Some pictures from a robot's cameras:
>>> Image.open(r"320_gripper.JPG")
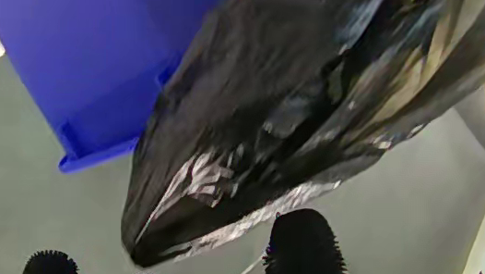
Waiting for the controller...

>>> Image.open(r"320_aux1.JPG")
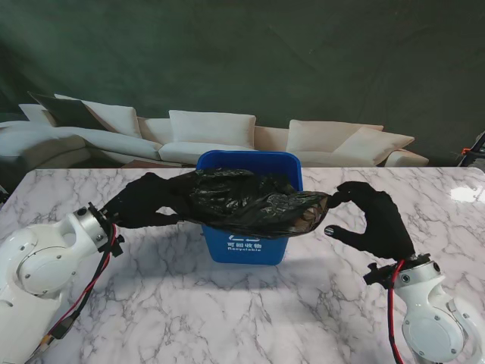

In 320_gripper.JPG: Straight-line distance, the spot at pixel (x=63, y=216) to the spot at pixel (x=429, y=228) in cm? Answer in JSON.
{"result_cm": 85.1}
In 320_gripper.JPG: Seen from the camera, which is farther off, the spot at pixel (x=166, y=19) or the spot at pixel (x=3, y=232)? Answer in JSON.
{"result": "spot at pixel (x=3, y=232)"}
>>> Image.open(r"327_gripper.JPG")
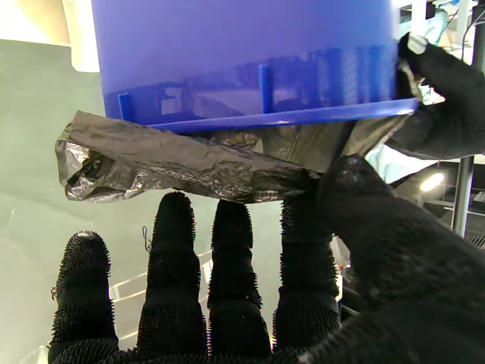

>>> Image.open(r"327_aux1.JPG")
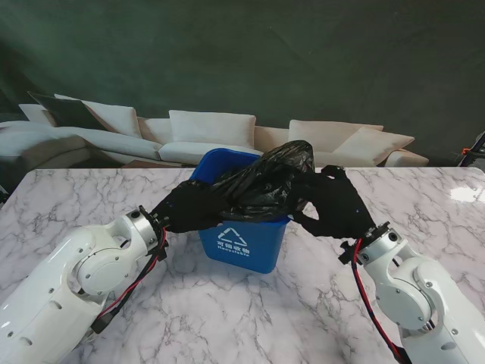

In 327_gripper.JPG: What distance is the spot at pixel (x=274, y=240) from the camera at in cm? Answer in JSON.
{"result_cm": 92.9}
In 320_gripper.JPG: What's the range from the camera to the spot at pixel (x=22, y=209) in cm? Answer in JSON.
{"result_cm": 58.0}
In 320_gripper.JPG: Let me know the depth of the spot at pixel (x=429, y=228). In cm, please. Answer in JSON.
{"result_cm": 117.4}
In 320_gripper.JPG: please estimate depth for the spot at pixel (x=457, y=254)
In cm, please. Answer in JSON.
{"result_cm": 123.2}
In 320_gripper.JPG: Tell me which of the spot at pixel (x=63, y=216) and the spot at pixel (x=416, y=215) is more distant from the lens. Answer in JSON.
{"result": "spot at pixel (x=416, y=215)"}
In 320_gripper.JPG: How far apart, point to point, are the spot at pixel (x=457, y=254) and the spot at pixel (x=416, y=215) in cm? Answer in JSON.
{"result_cm": 18.5}
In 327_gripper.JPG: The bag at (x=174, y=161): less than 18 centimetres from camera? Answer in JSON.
{"result": true}
